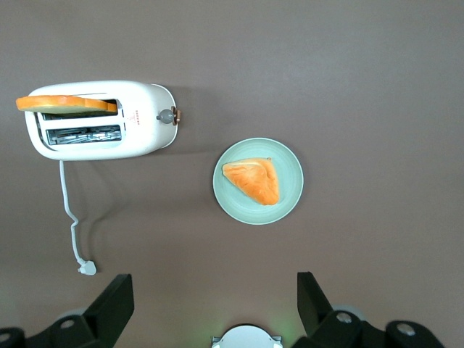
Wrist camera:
Relative to the toaster seen at x=142, y=127, is the green plate seen at x=235, y=203 on the left or the right in the image? Return JSON.
Answer:
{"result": "right"}
Is the width of the green plate seen at x=235, y=203 smaller than 0.4 m? Return JSON.
Answer:
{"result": true}
On the screen, to get to the green plate seen at x=235, y=203, which vertical direction does the toaster seen at x=142, y=127 need to take? Return JSON.
Answer:
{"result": "down"}
